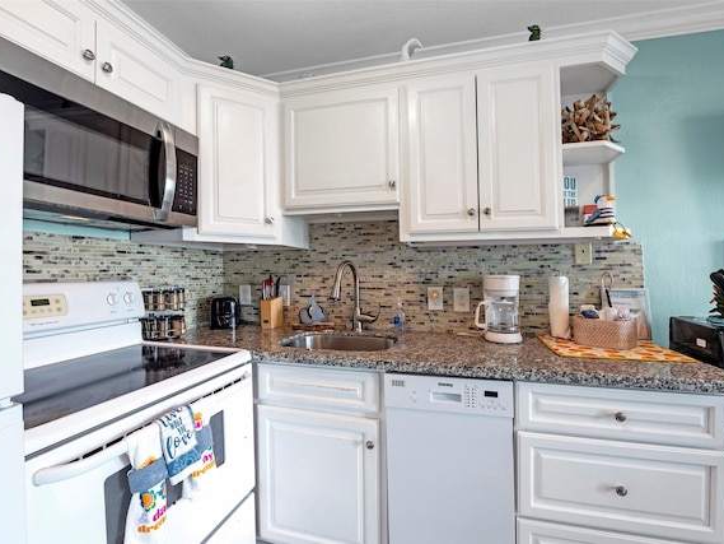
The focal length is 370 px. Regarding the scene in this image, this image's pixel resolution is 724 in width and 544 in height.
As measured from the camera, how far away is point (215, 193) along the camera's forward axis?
1678 mm

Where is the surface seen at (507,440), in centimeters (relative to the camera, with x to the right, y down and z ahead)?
(47, 55, 119)

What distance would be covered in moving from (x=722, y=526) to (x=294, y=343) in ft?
5.30

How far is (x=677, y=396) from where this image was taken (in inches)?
40.9

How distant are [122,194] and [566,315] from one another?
5.88ft

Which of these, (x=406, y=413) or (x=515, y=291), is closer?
(x=406, y=413)

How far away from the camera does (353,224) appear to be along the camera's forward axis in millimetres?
2017

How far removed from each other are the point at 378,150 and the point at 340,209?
32cm

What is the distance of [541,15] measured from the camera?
5.35 feet

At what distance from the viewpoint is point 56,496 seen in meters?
0.77

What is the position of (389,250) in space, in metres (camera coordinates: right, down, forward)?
(0.15, -0.12, 1.95)

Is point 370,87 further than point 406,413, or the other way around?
point 370,87

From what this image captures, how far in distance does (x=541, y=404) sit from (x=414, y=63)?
4.74ft

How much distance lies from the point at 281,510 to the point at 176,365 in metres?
0.70

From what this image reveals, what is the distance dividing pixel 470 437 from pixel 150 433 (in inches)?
37.0

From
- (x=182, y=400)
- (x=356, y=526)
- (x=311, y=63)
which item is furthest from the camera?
(x=311, y=63)

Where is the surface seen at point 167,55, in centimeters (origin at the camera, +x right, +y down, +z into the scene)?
(-79, -88, 153)

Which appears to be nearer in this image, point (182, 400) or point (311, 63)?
point (182, 400)

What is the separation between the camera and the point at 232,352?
1.45 meters

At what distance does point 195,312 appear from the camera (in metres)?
2.08

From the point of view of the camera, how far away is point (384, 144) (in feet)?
5.44

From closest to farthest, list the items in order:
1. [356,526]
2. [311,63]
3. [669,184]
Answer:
[356,526] → [669,184] → [311,63]

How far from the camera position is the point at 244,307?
2219 mm
